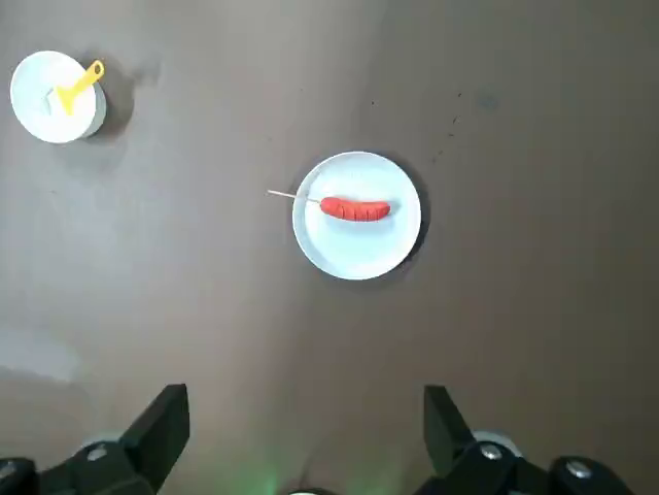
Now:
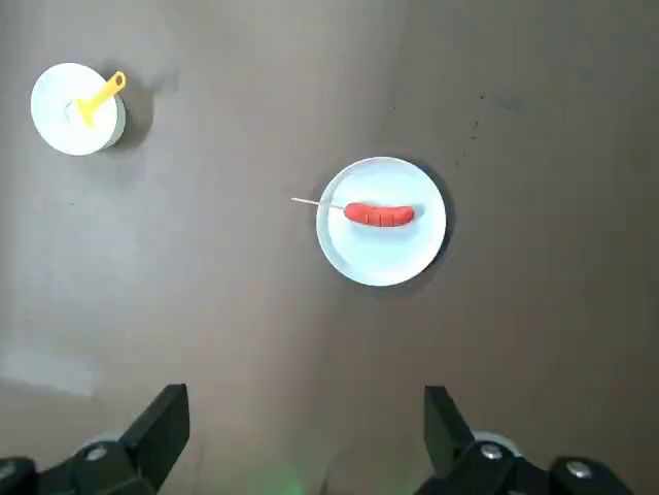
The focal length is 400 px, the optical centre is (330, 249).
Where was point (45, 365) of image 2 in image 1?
[25, 351]
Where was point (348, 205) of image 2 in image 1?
[324, 199]
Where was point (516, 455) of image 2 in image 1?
on the gripper
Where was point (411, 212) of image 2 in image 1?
[386, 208]
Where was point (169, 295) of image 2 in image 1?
[147, 284]
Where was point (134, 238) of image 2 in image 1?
[114, 227]
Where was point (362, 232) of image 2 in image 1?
[338, 226]
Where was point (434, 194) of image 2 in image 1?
[409, 189]
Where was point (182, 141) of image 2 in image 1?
[162, 132]
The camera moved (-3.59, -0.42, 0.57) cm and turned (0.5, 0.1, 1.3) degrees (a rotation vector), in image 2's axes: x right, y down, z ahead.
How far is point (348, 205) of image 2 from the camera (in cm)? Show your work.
In image 1: (324, 199)
Lens distortion: small
Without the rotation = (324, 199) rotated by (-0.5, -0.1, -1.3) degrees = (322, 203)
Disparity in x = 322 − 348 = -26 px
Pixels from centre = 322 − 330 = -8 px
Depth = (focal length × move right − pixels from centre × move ahead) / disparity = (400 × (-3.59) − (-8) × 0.57) / (-26) = (-1436 − (-4.56)) / (-26) = -1431.44 / (-26) = 55.1 cm
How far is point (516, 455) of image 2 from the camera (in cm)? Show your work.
In image 1: it moves with the camera, so can't triangulate
Depth by eye ≈ 9.6 cm
